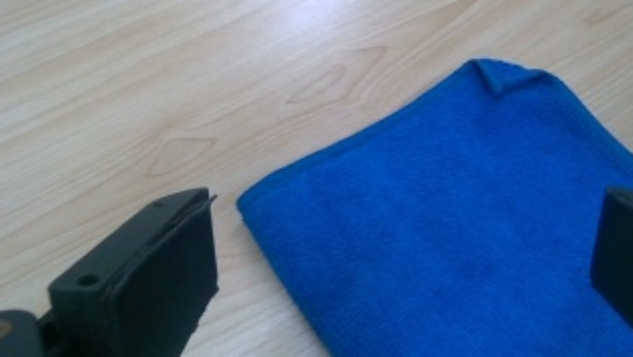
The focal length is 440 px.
For the spot at (x=289, y=35) and the spot at (x=597, y=153), which is farther from the camera? Use a full sentence.
Of the pair the spot at (x=289, y=35) and the spot at (x=597, y=153), the one farther out is the spot at (x=289, y=35).

Range to the cloth located at (x=491, y=274)? Use a full sentence.
The z-distance from the camera to the cloth located at (x=491, y=274) is 158 mm.

Need depth of the spot at (x=169, y=134) from the camera. Use a full sentence.
Along the camera's viewing axis, the spot at (x=169, y=134) is 201 mm out.

How far does the spot at (x=53, y=72) lie from the point of view of this shot? Use a full sentence.
The spot at (x=53, y=72) lies at roughly 222 mm from the camera.

In three-dimensional space, how far apart are the cloth located at (x=491, y=274) and the spot at (x=414, y=120)? Use a full sentence.
The 3D distance between the cloth located at (x=491, y=274) and the spot at (x=414, y=120) comes to 72 mm.

With the spot at (x=337, y=240) as zero, what's the depth of the spot at (x=414, y=120)? Use a full sentence.
From the camera, the spot at (x=414, y=120) is more distant than the spot at (x=337, y=240) by 25 mm.

Given 330 mm, is the spot at (x=285, y=59) nearer the camera than that? Write 1 for yes and 0 for no.
1

